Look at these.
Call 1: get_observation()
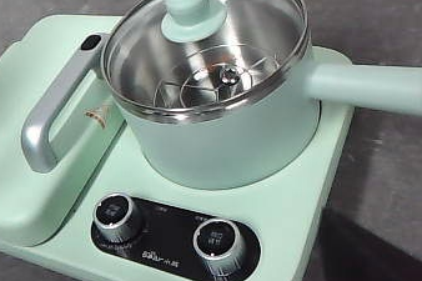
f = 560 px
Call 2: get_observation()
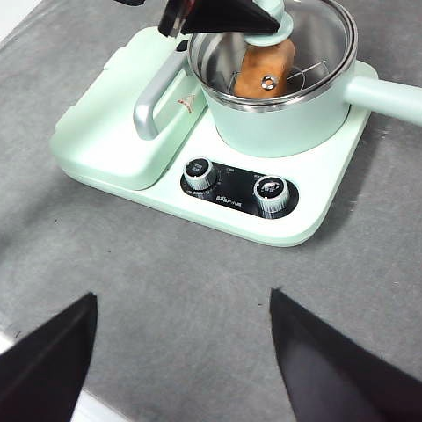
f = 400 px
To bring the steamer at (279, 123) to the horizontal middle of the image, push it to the left.
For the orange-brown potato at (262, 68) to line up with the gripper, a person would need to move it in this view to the left.
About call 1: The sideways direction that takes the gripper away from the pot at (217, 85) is left.
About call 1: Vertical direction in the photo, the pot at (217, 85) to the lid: up.
